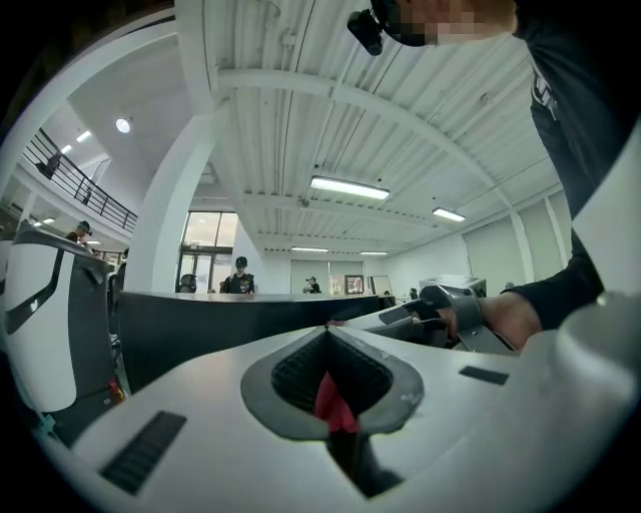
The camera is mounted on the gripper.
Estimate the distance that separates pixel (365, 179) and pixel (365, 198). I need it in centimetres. My estimate is 54.8 centimetres.
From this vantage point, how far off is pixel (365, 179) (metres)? Close to 2.298 metres.
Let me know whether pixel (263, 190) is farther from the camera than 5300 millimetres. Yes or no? No
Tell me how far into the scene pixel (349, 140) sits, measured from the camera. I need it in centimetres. Depth: 160.0 centimetres.
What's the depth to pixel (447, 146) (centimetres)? Looks like 135.3 centimetres.
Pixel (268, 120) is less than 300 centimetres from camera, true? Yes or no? Yes
